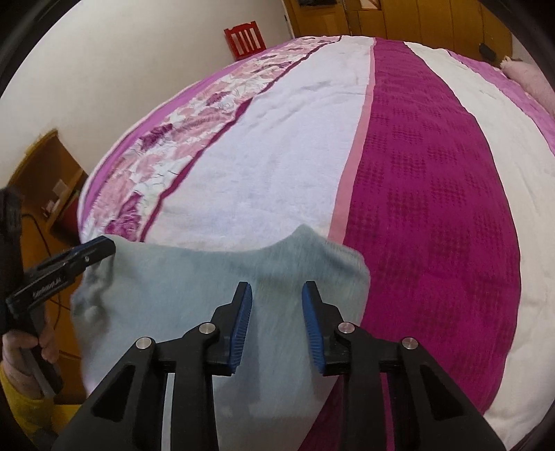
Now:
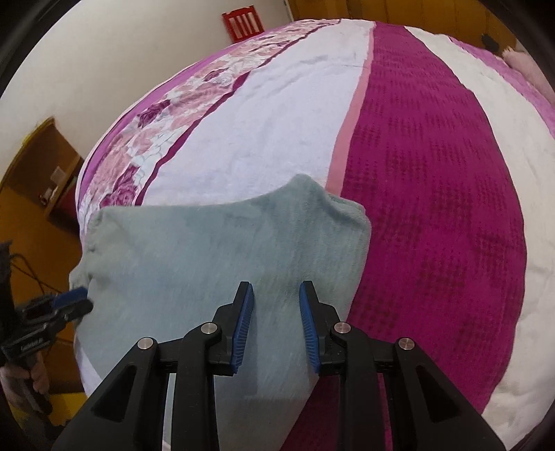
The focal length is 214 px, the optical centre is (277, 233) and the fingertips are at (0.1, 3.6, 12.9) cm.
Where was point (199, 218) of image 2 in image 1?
[205, 264]
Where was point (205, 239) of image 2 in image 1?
[211, 285]
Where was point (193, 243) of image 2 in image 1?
[200, 288]
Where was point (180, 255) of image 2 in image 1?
[188, 298]
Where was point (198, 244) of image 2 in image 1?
[206, 289]
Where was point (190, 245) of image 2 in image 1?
[196, 289]
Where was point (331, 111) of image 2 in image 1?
[335, 148]
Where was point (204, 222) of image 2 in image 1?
[209, 268]
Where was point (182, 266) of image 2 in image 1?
[191, 309]
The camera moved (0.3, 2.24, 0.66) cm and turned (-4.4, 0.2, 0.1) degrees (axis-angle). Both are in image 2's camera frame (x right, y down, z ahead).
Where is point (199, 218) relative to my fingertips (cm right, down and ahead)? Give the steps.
Same point in image 1: (205, 264)
Lens distortion: small
Corrected for the turn = (205, 264) rotated by (4.4, -0.2, -0.1) degrees = (205, 248)
Shift in y = 248 - 218 = 30 px
Pixels from centre = 248 - 233 = 15 px
Depth = (focal length * move down - pixels from centre * move ahead) / shift = (214 * 2.24 - 15 * 0.66) / 30 = (479.36 - 9.9) / 30 = 469.46 / 30 = 15.6 cm
Right of the camera ~ -6.0 cm
Down from the camera ~ -1.1 cm
Offset = (right, down, depth) - fingertips = (-6.0, -1.1, 15.6) - (0.1, 3.6, 12.9) = (-6.1, -4.7, 2.7) cm
Between the fingers? no
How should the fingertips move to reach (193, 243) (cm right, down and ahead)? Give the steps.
Same point in image 1: (200, 288)
Lens distortion: too large to triangulate
Depth ~ 14.5 cm
Right of the camera ~ -6.1 cm
Down from the camera ~ 0.8 cm
Offset = (right, down, depth) - fingertips = (-6.1, 0.8, 14.5) - (0.1, 3.6, 12.9) = (-6.2, -2.8, 1.6) cm
Between the fingers? no
